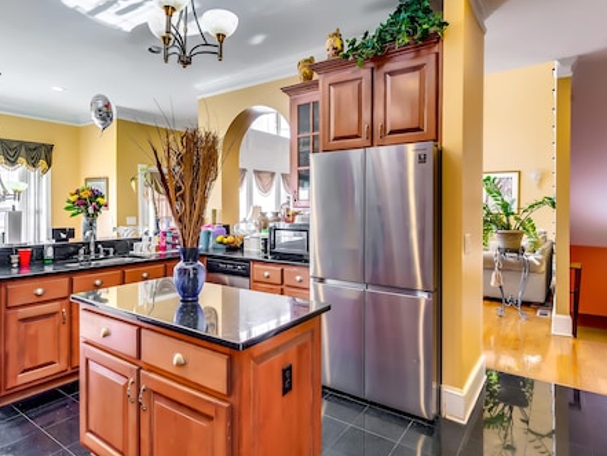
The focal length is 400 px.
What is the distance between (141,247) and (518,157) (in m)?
5.90

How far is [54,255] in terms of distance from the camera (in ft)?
11.0

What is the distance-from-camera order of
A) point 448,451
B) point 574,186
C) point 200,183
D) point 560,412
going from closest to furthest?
point 200,183 → point 448,451 → point 560,412 → point 574,186

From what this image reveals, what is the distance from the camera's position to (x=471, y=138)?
9.51ft

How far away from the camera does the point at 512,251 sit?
5399 millimetres

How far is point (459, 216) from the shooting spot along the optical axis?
271 cm

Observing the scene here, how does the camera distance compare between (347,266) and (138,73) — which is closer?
(347,266)

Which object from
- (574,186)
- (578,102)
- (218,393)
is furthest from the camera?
(574,186)

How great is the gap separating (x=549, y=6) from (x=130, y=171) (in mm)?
5647

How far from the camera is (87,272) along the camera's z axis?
10.0 ft

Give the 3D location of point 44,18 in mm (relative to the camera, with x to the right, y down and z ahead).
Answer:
(-2104, -1697, 3009)

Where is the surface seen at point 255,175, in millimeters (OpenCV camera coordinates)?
(-1217, -1292, 9730)

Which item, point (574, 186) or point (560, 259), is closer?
point (560, 259)

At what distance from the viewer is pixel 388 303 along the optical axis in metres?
2.77

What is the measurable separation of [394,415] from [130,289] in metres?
1.92

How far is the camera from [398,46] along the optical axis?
2.76m

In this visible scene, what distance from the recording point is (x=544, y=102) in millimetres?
6394

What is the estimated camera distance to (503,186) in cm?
680

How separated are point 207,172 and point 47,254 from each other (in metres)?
2.36

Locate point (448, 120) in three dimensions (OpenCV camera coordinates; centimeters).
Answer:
(94, -71, 270)

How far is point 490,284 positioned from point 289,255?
11.7 ft

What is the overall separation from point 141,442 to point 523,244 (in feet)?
19.7

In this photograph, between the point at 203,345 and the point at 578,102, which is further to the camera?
the point at 578,102
